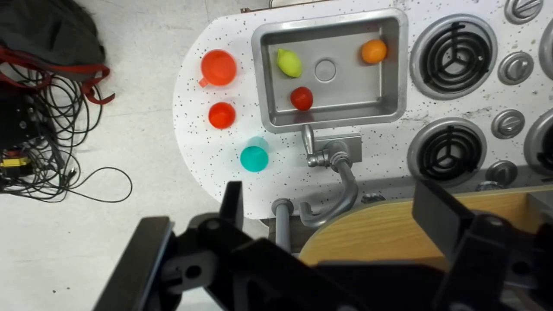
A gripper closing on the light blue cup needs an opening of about 4.5 centimetres.
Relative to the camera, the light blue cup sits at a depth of 51.7 centimetres.
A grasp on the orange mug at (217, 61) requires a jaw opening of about 5.6 centimetres.
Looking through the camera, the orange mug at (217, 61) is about 49.5 centimetres away.
